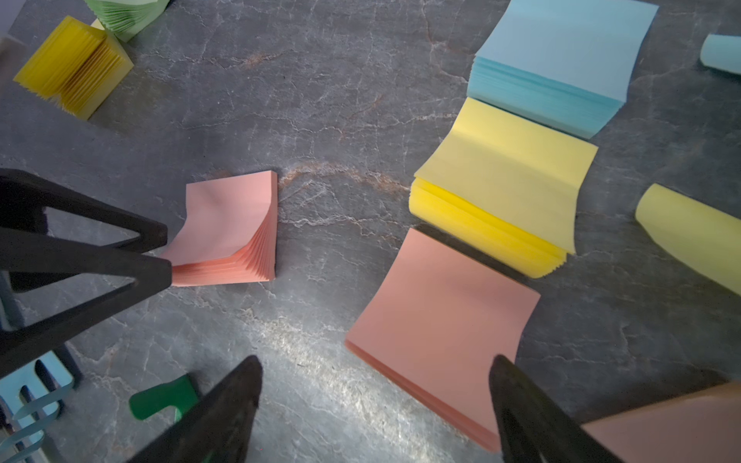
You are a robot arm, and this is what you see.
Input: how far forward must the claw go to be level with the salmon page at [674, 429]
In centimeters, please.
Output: Around 0.8 centimeters to go.
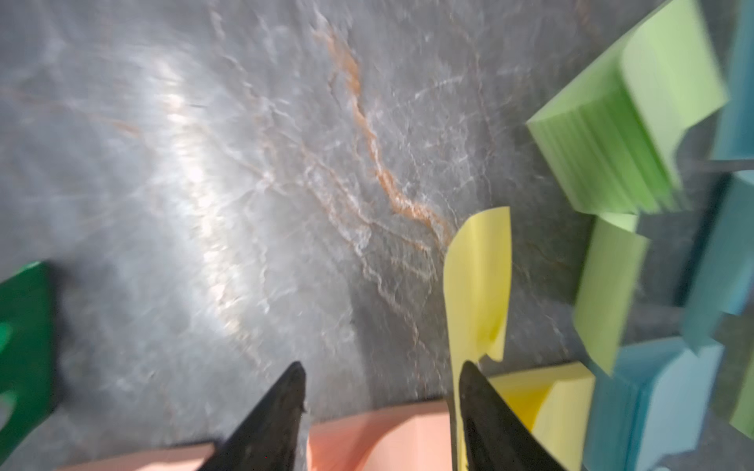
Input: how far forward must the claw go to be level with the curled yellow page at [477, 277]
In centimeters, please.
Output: Around 4.8 centimeters to go.
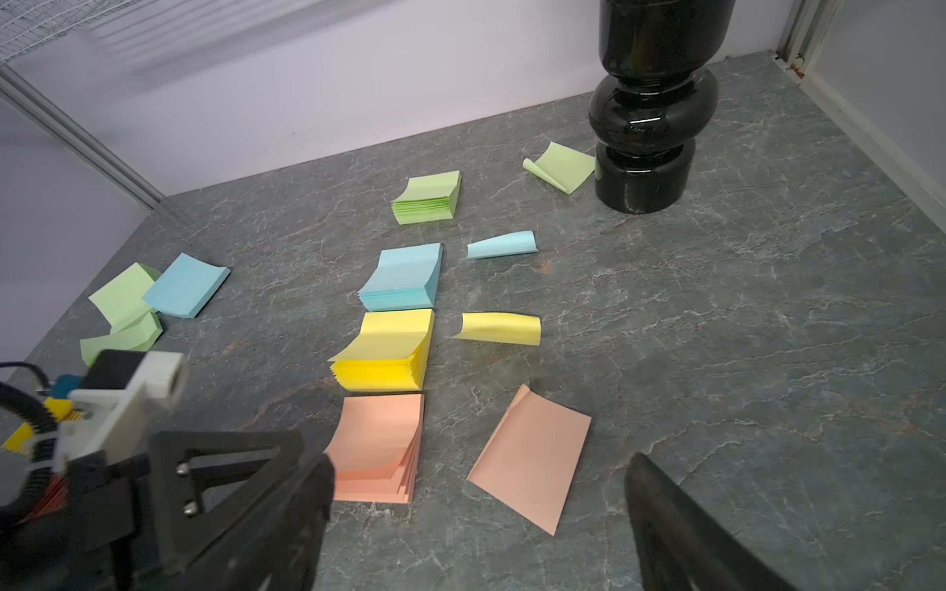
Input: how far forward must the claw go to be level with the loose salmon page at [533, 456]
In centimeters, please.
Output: Around 10.4 centimeters to go.
